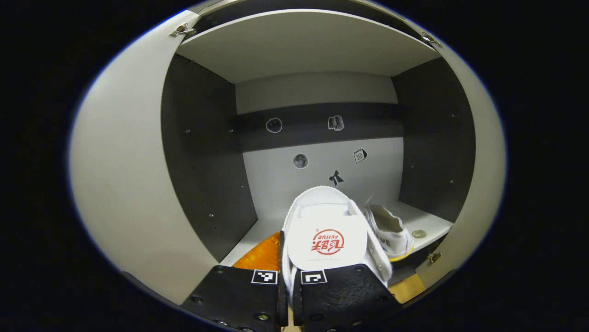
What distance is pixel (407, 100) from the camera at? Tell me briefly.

The image puts pixel (407, 100) at a depth of 265mm.

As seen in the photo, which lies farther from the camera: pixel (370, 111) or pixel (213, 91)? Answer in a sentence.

Between pixel (370, 111) and pixel (213, 91), the one lying at greater depth is pixel (370, 111).

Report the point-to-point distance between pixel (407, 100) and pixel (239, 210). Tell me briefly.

Taking depth into account, pixel (407, 100) and pixel (239, 210) are 542mm apart.

